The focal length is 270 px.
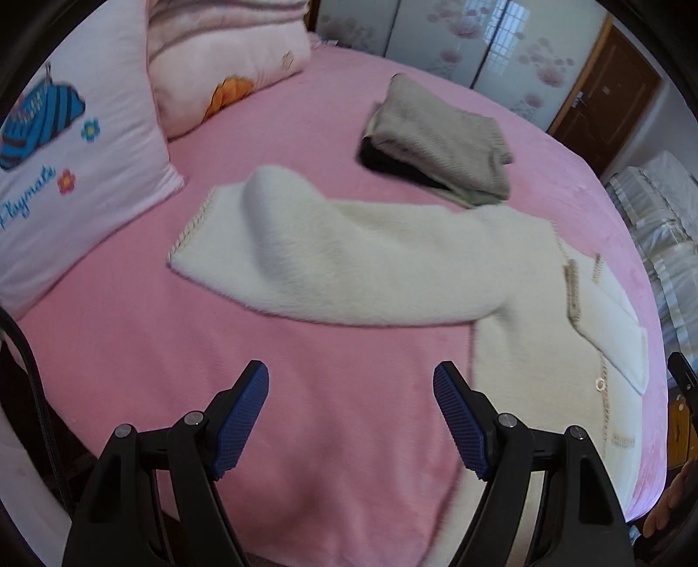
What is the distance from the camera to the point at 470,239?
0.338 meters

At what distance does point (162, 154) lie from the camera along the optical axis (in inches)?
10.62

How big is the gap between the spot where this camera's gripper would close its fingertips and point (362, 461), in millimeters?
125

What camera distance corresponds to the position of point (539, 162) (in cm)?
65.7

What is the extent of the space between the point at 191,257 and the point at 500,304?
1.192 feet

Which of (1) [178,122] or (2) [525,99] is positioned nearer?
(1) [178,122]

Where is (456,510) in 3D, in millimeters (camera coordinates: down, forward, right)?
(201, 175, 102)

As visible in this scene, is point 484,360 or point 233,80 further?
point 233,80

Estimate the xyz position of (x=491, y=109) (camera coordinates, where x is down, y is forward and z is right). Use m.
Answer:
(-0.852, 0.871, 0.659)

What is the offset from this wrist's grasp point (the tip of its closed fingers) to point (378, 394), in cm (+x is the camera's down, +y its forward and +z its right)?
(5.4, 9.8, 2.8)

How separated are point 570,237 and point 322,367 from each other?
0.611 m

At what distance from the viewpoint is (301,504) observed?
16.9 centimetres

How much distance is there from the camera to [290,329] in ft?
0.804

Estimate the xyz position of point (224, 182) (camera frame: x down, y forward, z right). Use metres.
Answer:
(-0.164, 0.336, -0.179)

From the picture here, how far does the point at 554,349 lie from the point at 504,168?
313mm

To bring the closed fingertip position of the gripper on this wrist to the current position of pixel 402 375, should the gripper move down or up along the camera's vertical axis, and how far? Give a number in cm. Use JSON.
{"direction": "down", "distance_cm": 4.0}

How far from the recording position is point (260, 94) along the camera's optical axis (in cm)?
52.0

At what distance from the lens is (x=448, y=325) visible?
27.9cm

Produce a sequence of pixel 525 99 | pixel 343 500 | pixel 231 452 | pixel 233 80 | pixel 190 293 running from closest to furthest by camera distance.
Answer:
pixel 231 452, pixel 343 500, pixel 190 293, pixel 233 80, pixel 525 99

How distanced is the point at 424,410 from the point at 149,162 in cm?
44.4

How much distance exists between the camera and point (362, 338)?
25.4 centimetres

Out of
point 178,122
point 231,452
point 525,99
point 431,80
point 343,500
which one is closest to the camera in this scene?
point 231,452

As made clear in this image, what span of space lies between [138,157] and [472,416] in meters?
0.418

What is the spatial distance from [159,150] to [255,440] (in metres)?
0.375

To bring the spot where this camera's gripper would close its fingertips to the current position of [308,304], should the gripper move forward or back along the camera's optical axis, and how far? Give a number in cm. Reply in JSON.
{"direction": "forward", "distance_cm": 11.8}

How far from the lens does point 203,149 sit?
1.213 ft

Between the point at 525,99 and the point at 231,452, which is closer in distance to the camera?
the point at 231,452
